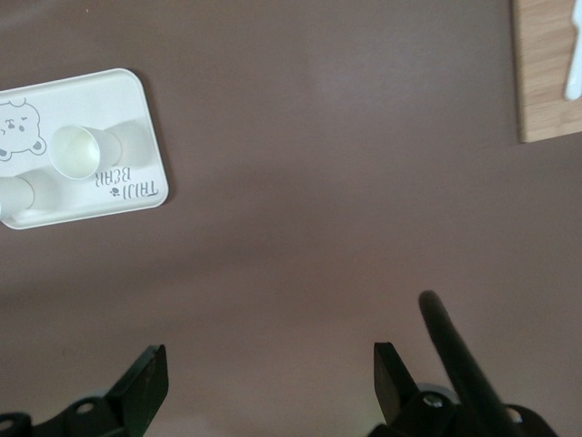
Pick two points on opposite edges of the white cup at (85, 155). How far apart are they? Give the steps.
Real size ≈ 8.3 cm
Edges: (85, 127), (85, 177)
Size in the image = 177 - 127 = 50 px
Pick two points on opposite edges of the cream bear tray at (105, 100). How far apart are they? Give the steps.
Real size ≈ 22.6 cm
Edges: (65, 79), (88, 217)
Size in the image = √((88 - 65)² + (217 - 79)²) = 140 px
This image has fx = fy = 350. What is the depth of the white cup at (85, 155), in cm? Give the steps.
Distance = focal length · real size / size in the image = 350 · 8.3 / 50 = 58.1 cm
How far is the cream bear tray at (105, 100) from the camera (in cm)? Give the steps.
Distance = focal length · real size / size in the image = 350 · 22.6 / 140 = 56.5 cm
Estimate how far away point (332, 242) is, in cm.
60.2
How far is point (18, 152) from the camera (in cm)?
58.7
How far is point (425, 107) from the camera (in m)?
0.540
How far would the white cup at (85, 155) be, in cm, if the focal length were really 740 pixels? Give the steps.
Distance = focal length · real size / size in the image = 740 · 8.3 / 50 = 122.8 cm
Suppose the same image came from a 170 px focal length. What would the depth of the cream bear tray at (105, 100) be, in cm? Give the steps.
Distance = focal length · real size / size in the image = 170 · 22.6 / 140 = 27.4 cm
